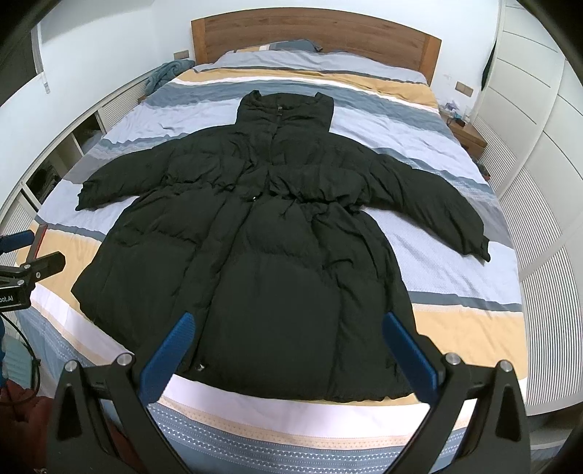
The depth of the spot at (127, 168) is 0.463 m.
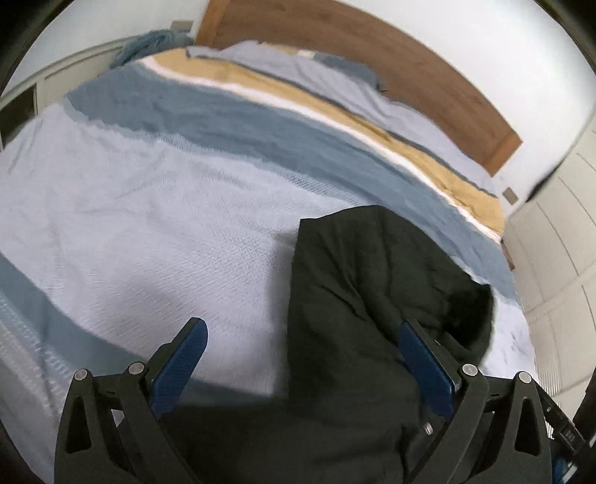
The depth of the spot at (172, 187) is 0.256 m.
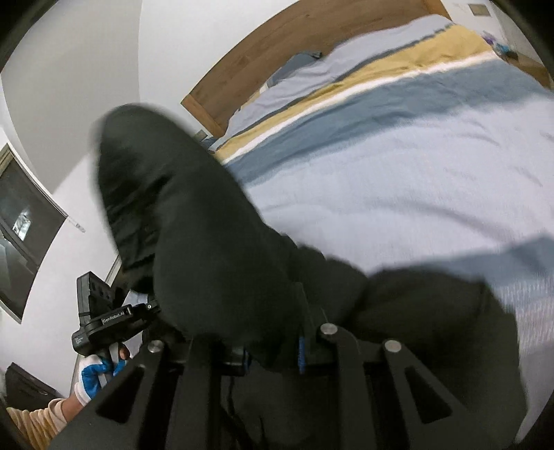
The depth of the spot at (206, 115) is 1.360 m.
